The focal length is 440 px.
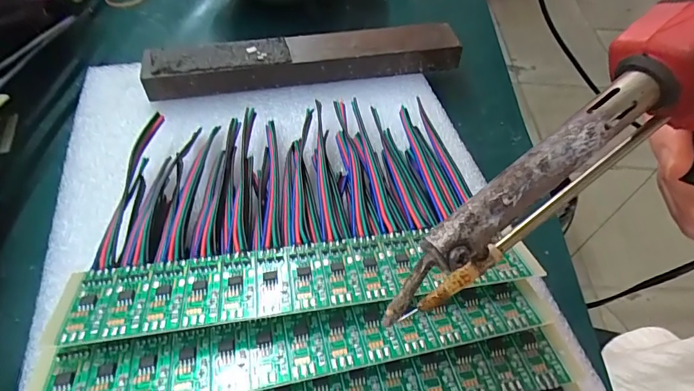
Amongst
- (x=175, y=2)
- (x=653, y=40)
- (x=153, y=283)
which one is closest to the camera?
(x=653, y=40)

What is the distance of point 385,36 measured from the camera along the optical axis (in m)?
0.272

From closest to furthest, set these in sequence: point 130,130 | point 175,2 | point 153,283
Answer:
point 153,283 < point 130,130 < point 175,2

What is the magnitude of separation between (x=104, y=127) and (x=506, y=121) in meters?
0.231

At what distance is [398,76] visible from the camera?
0.900ft

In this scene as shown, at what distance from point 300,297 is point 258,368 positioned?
0.085ft

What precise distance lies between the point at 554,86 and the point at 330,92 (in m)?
1.465

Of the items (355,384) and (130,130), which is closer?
(355,384)

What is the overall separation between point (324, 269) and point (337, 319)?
1.9 centimetres

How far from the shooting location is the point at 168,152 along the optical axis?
0.766 ft

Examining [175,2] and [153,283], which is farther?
[175,2]

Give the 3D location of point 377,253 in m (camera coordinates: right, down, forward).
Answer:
(0.012, 0.022, 0.167)

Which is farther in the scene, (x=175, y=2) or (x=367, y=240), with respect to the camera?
(x=175, y=2)

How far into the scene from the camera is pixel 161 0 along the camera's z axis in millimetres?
359

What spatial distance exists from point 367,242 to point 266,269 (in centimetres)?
4.0

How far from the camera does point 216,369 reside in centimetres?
13.7

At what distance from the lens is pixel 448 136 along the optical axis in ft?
0.795

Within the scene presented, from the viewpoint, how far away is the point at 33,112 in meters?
0.268

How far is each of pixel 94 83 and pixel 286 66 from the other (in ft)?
0.389

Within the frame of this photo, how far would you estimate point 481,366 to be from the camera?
14.5 centimetres

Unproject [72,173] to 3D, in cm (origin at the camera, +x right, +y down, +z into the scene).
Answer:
(-13.8, -1.1, 22.1)

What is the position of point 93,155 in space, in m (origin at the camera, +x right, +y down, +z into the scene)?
(-0.132, -0.021, 0.229)

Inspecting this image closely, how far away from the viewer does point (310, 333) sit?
147 millimetres
